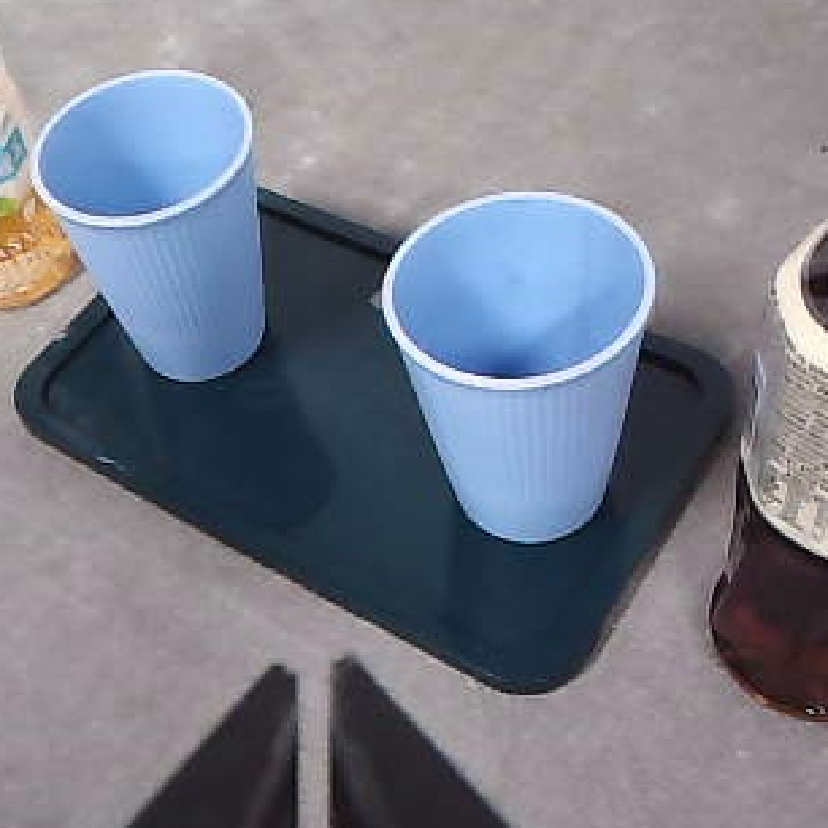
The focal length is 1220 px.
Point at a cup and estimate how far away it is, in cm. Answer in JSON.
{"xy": [518, 299], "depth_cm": 42.8}
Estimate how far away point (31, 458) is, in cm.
50.7
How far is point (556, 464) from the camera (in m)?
0.40
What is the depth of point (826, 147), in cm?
54.1
